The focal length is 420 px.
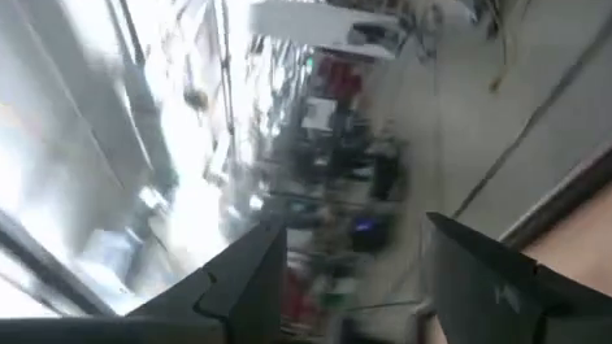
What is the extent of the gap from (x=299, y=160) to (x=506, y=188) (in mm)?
2969

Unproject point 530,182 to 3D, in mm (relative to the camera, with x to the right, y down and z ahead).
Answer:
(1200, 55, 2231)

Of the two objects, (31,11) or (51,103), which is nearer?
(31,11)

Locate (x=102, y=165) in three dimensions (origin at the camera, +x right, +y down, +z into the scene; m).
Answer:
(-1.578, -0.053, 3.291)

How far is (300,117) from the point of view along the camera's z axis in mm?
5187

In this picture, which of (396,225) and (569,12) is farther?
(396,225)

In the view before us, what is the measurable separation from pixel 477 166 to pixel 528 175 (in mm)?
725

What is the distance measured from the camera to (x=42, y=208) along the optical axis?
272.8 cm

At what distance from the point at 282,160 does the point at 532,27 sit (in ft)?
10.611

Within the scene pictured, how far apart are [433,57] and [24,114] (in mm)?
3812

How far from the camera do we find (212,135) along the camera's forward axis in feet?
15.953

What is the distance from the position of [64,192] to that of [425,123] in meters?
3.335

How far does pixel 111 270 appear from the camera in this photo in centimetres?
357.4

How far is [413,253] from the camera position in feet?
13.248

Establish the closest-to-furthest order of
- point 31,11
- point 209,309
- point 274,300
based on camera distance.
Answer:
point 209,309
point 274,300
point 31,11

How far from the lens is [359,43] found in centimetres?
477.4

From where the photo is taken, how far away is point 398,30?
186.79 inches

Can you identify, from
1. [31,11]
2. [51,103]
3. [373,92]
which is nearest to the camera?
[31,11]

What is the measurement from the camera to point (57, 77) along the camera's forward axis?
271.1cm

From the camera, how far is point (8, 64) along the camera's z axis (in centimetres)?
233.7

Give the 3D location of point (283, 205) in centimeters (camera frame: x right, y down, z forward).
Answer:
(-26.5, 40.4, 516.6)

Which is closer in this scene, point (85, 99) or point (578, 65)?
point (578, 65)

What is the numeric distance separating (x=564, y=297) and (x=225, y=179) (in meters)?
5.154
